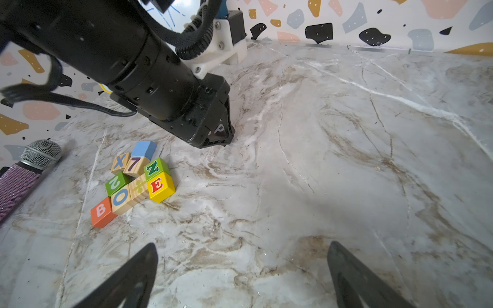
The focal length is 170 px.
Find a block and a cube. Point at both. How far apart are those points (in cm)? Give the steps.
Block: at (101, 213), depth ≈ 24.5 cm
Cube: at (120, 180), depth ≈ 26.9 cm
Gap across the image ≈ 4.2 cm
Depth gap = 26.9 − 24.5 = 2.4 cm
Distance = √(gap across the image² + depth gap²) = √(4.2² + 2.4²) = 4.8 cm
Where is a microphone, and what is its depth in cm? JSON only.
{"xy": [41, 154], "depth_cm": 32.9}
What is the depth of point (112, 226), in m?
0.248
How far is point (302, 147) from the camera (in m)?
0.236
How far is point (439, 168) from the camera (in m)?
0.184
